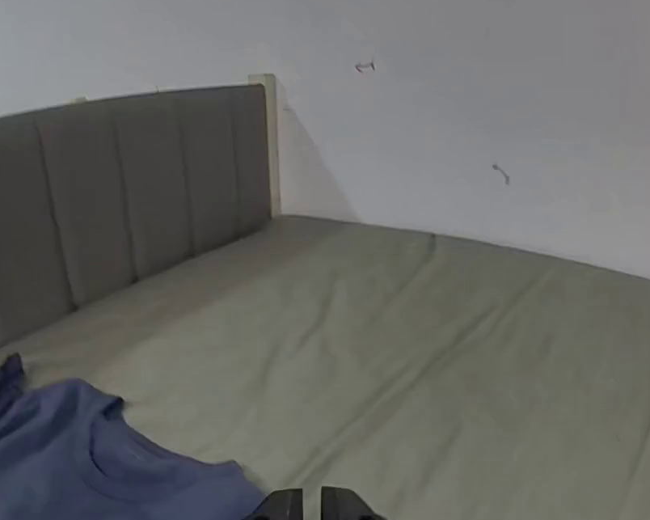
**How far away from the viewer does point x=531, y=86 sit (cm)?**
86.6 cm

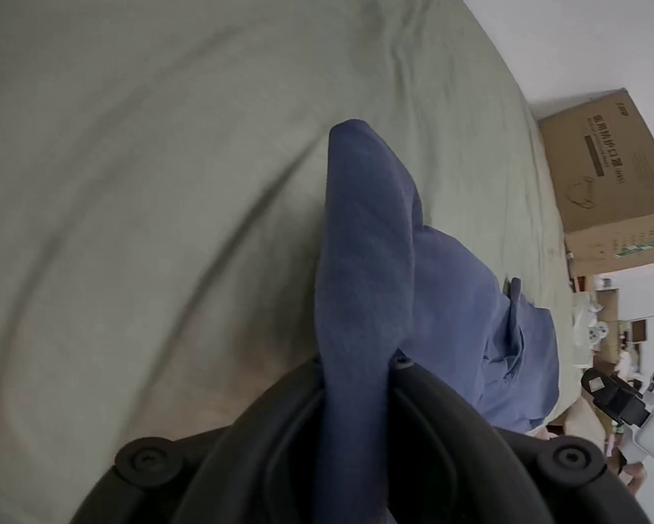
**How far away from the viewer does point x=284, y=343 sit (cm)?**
13.1 cm

